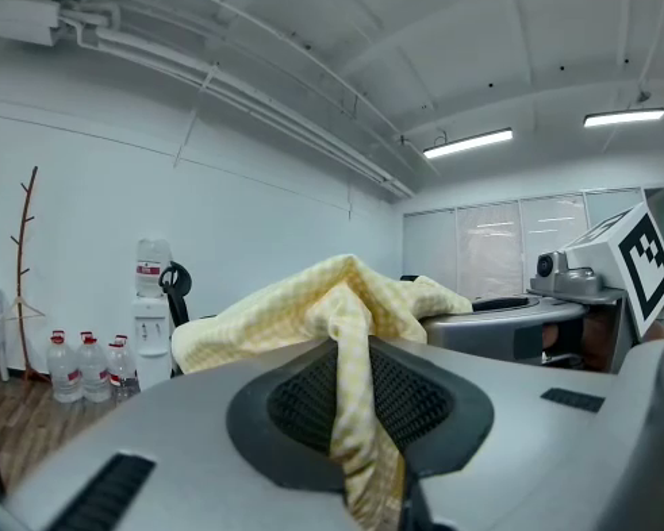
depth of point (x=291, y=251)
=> Approx. 2.44 m
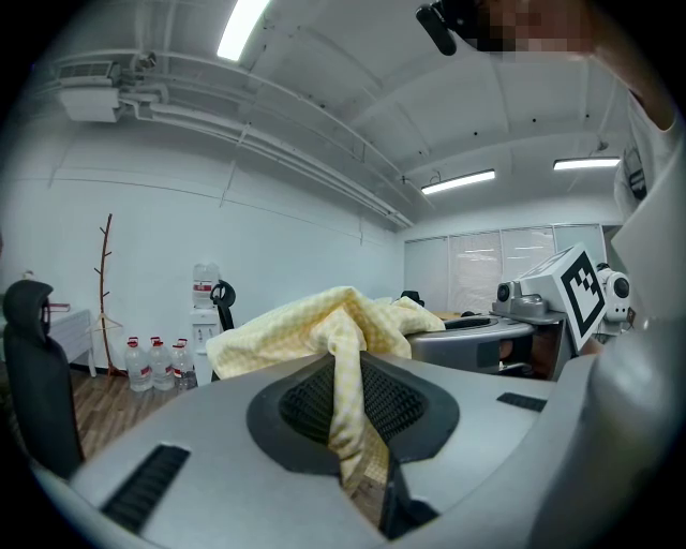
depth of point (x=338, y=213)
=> Approx. 2.74 m
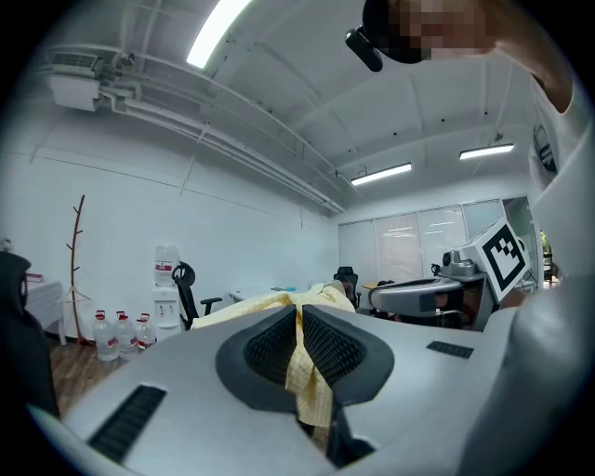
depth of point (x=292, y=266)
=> Approx. 2.83 m
